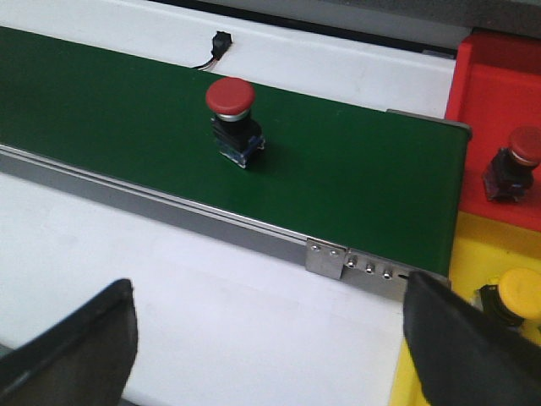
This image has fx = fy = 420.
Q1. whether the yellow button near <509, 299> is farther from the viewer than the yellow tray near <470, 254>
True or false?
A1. false

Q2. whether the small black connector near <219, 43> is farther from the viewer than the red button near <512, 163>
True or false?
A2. true

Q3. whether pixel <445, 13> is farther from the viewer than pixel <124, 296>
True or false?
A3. true

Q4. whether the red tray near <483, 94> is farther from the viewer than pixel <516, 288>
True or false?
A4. true

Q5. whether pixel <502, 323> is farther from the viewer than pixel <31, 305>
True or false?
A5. false

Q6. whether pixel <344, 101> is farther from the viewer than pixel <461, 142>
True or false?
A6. true

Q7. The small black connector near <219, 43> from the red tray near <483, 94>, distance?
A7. 0.34m

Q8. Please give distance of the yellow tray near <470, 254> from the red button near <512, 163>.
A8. 0.09m

